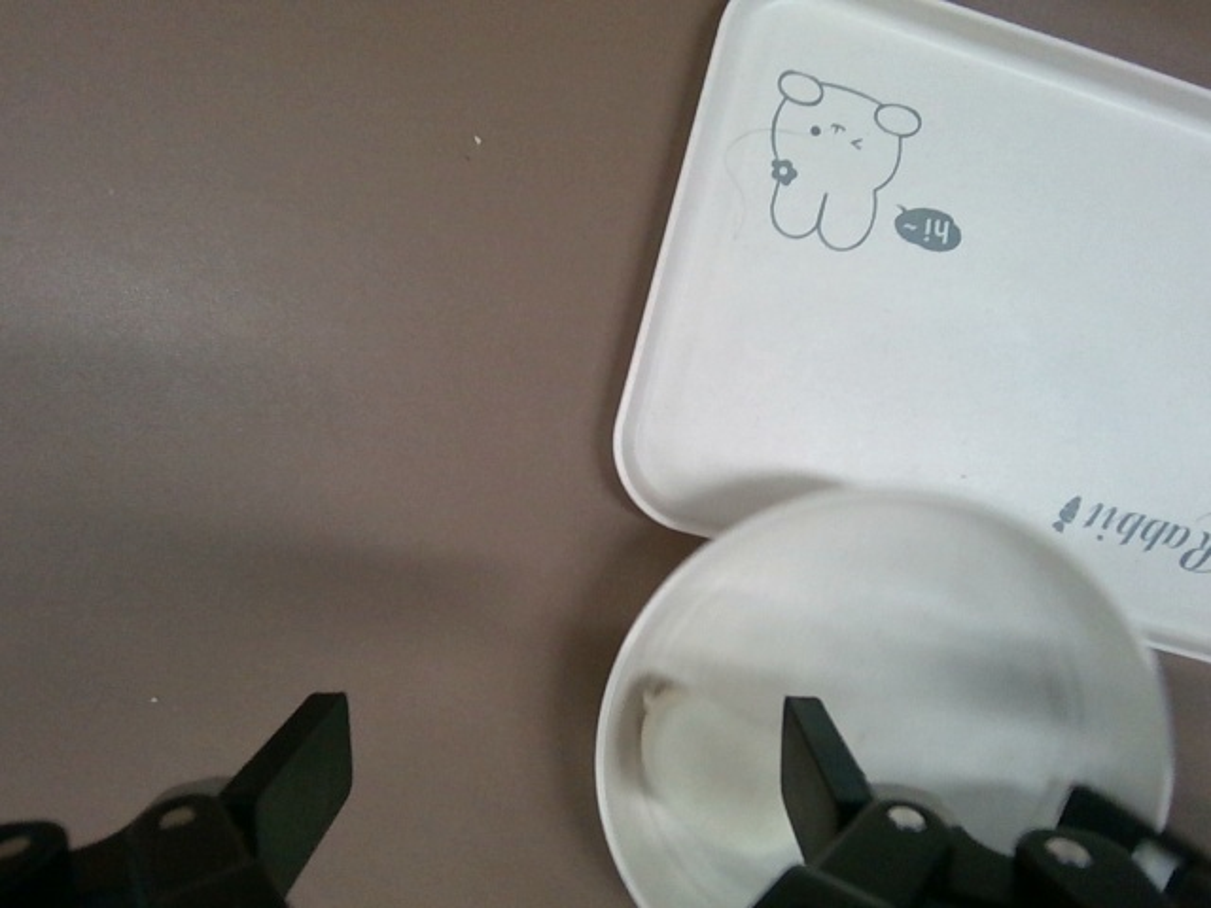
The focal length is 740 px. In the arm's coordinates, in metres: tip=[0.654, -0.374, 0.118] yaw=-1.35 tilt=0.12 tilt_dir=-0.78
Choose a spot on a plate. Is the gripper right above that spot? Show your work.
Plate: at (947, 625)
Spot straight below the gripper: (553, 617)
Gap right in the image ≈ 0.157 m
Gap up in the image ≈ -0.009 m
Image right, in the arm's axes = (cos(yaw), sin(yaw)) = (cos(-1.35), sin(-1.35)) = (0.219, -0.976)
Image up, in the arm's axes = (-sin(yaw), cos(yaw)) = (0.976, 0.219)
Move = gap right × image right + gap up × image up = 0.157 × (0.219, -0.976) + (-0.009) × (0.976, 0.219) = (0.026, -0.155) m
New position = tip + move = (0.654, -0.374) + (0.026, -0.155) = (0.680, -0.529) m
Length of the move = √(0.026² + (-0.155)²) = 0.157 m
Lined up (within 0.02 m)? 0.157 ≥ 0.02, so no
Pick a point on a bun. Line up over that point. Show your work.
Bun: at (691, 757)
Spot straight below the gripper: (553, 617)
Gap right in the image ≈ 0.052 m
Gap up in the image ≈ -0.054 m
Image right, in the arm's axes = (cos(yaw), sin(yaw)) = (cos(-1.35), sin(-1.35)) = (0.219, -0.976)
Image up, in the arm's axes = (-sin(yaw), cos(yaw)) = (0.976, 0.219)
Move = gap right × image right + gap up × image up = 0.052 × (0.219, -0.976) + (-0.054) × (0.976, 0.219) = (-0.041, -0.063) m
New position = tip + move = (0.654, -0.374) + (-0.041, -0.063) = (0.613, -0.437) m
Length of the move = √((-0.041)² + (-0.063)²) = 0.075 m
Already lined up (within 0.02 m)? 0.075 ≥ 0.02, so no
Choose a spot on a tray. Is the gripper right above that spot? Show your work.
Tray: at (1022, 286)
Spot straight below the gripper: (553, 617)
Gap right in the image ≈ 0.193 m
Gap up in the image ≈ 0.128 m
Image right, in the arm's axes = (cos(yaw), sin(yaw)) = (cos(-1.35), sin(-1.35)) = (0.219, -0.976)
Image up, in the arm's axes = (-sin(yaw), cos(yaw)) = (0.976, 0.219)
Move = gap right × image right + gap up × image up = 0.193 × (0.219, -0.976) + 0.128 × (0.976, 0.219) = (0.167, -0.160) m
New position = tip + move = (0.654, -0.374) + (0.167, -0.160) = (0.821, -0.534) m
Length of the move = √(0.167² + (-0.160)²) = 0.231 m
Lined up (within 0.02 m)? 0.231 ≥ 0.02, so no
